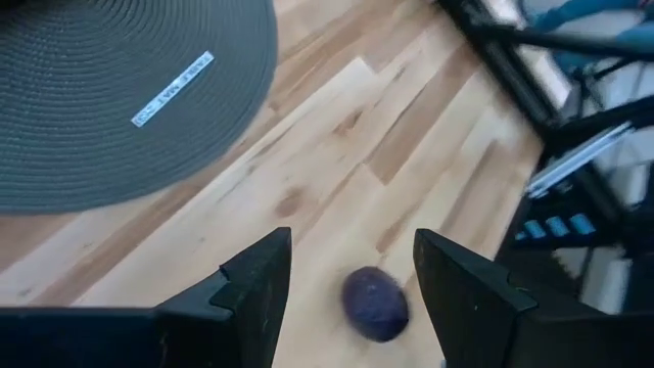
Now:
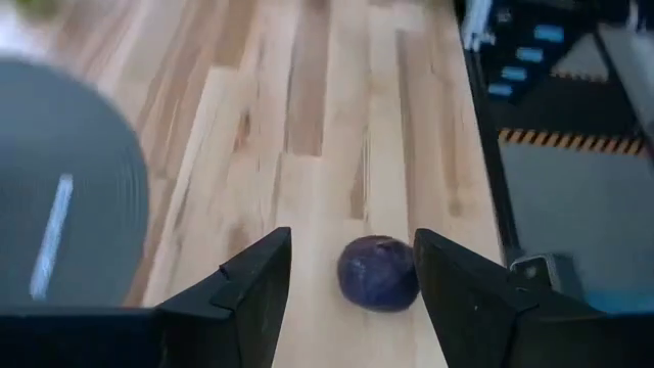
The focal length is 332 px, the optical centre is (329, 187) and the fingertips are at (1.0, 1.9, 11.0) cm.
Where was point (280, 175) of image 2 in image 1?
[351, 177]
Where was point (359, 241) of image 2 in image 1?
[370, 269]
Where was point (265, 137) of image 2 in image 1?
[359, 140]
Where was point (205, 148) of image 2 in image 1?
[315, 114]
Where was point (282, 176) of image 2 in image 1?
[351, 179]
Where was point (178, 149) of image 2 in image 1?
[297, 98]
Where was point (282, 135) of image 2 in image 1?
[372, 148]
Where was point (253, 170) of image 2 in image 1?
[336, 158]
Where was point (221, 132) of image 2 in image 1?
[333, 111]
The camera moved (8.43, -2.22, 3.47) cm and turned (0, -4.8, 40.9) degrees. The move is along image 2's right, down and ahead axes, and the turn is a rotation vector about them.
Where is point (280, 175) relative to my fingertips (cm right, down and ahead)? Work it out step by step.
In image 1: (351, 177)
Lens distortion: small
Without the rotation = (351, 177) rotated by (0, 4.8, -40.9) degrees = (365, 155)
Shift in x = 365 - 280 = 85 px
Pixels from centre = 365 - 329 = 36 px
Depth = (focal length * move right - pixels from centre * move ahead) / shift = (332 * 8.43 - 36 * 3.47) / 85 = (2798.76 - 124.92) / 85 = 2673.84 / 85 = 31.5 cm
Right of the camera = (x - centre x) * depth / focal length = (280 - 329) * 31.5 / 332 = -4.6 cm
Down from the camera = (y - centre y) * depth / focal length = (175 - 187) * 31.5 / 332 = -1.1 cm
Offset = (right, down, depth) - fingertips = (-4.6, -1.1, 31.5) - (1.0, 1.9, 11.0) = (-5.6, -3.0, 20.5) cm
If I closed now, would that point be between the fingertips? no
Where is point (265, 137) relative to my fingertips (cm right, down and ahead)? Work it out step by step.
In image 1: (359, 140)
Lens distortion: small
Without the rotation = (359, 140) rotated by (0, 4.8, -40.9) degrees = (346, 122)
Shift in x = 346 - 265 = 81 px
Pixels from centre = 346 - 329 = 17 px
Depth = (focal length * move right - pixels from centre * move ahead) / shift = (332 * 8.43 - 17 * 3.47) / 81 = (2798.76 - 58.99) / 81 = 2739.77 / 81 = 33.8 cm
Right of the camera = (x - centre x) * depth / focal length = (265 - 329) * 33.8 / 332 = -6.5 cm
Down from the camera = (y - centre y) * depth / focal length = (137 - 187) * 33.8 / 332 = -5.1 cm
Offset = (right, down, depth) - fingertips = (-6.5, -5.1, 33.8) - (1.0, 1.9, 11.0) = (-7.5, -7.0, 22.8) cm
If I closed now, would that point be between the fingertips? no
